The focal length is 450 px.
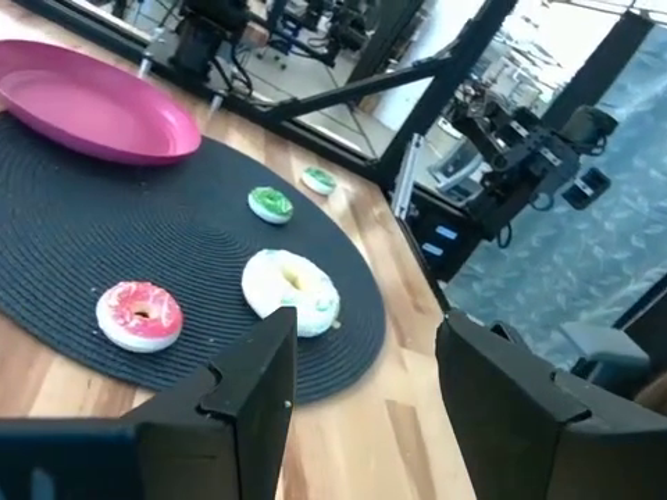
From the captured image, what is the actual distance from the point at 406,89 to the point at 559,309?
206.4cm

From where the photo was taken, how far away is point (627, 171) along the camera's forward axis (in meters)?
2.22

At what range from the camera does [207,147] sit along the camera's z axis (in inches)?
22.03

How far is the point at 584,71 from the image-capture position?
7.447 feet

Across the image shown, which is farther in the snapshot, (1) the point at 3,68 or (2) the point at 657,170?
(2) the point at 657,170

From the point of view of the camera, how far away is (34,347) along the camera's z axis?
0.798 feet

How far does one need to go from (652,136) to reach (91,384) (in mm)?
2597

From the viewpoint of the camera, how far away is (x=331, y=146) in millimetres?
800

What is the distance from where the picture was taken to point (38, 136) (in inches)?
15.42

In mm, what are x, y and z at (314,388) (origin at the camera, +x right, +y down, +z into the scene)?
(-14, 102, 331)

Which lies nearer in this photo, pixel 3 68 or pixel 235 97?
pixel 3 68

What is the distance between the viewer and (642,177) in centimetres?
216.1

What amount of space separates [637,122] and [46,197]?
260.5 cm

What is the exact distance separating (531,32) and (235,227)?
3732 mm

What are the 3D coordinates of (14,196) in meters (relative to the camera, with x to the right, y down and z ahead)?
(-0.228, -0.038, 0.320)

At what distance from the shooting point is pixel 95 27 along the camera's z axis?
64.1 centimetres

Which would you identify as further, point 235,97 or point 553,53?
point 553,53

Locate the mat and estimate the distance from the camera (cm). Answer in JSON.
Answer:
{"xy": [53, 209], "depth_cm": 33.1}
